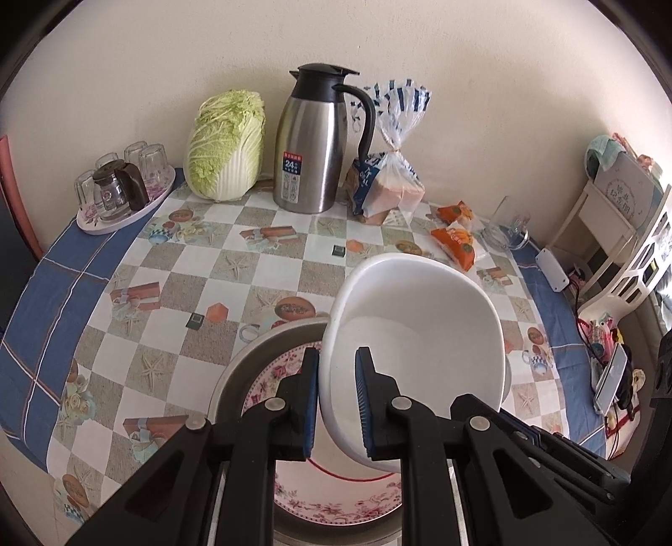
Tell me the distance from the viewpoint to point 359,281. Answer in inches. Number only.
5.1

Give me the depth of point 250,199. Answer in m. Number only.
0.481

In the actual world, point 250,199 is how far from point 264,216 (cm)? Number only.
6.9

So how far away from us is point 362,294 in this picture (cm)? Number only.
14.6

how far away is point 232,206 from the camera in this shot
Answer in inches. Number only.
18.0

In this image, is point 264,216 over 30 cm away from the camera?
yes

